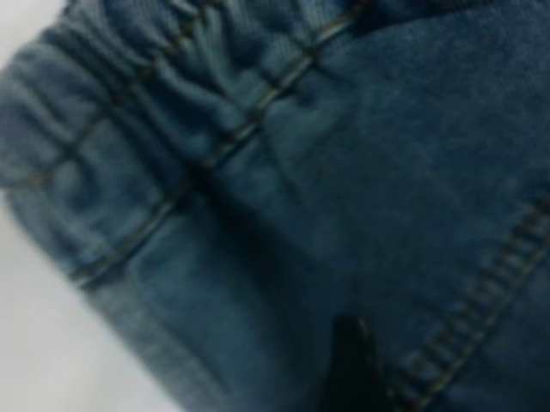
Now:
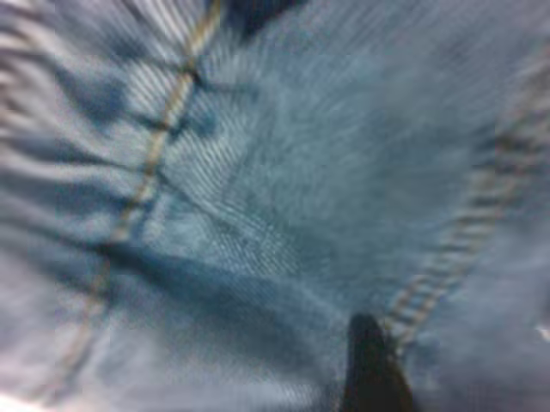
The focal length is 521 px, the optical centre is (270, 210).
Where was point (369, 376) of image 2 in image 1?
on the gripper
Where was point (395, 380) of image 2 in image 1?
on the gripper
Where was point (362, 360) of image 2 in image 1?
on the gripper
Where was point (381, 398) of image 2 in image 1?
on the gripper
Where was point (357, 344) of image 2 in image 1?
on the gripper
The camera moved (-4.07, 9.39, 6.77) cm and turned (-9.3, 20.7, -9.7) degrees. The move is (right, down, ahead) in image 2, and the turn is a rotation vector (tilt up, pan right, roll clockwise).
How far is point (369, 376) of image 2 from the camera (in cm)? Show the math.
Match in image 1: it moves with the camera, so can't triangulate
Estimated depth ≈ 9.5 cm
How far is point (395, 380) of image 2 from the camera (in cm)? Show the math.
Match in image 1: it moves with the camera, so can't triangulate
Estimated depth ≈ 9.4 cm
